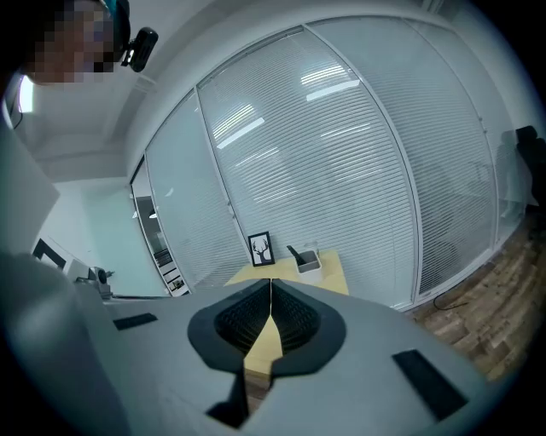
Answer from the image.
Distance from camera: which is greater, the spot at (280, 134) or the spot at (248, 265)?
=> The spot at (248, 265).
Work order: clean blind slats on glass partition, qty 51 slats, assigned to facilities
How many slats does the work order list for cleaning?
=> The work order lists 51 slats.
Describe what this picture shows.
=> A fisheye view past dark gripper jaws shows a light-wood table holding a framed picture and a small container, in front of a glass partition with blinds in an office-like room.
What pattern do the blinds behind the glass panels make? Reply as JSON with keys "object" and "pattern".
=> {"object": "blinds", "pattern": "thin horizontal stripes"}
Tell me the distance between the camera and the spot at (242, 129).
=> 764 mm.
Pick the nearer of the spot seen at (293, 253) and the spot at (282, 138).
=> The spot seen at (293, 253).
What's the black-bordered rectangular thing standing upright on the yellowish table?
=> A framed deer-head picture
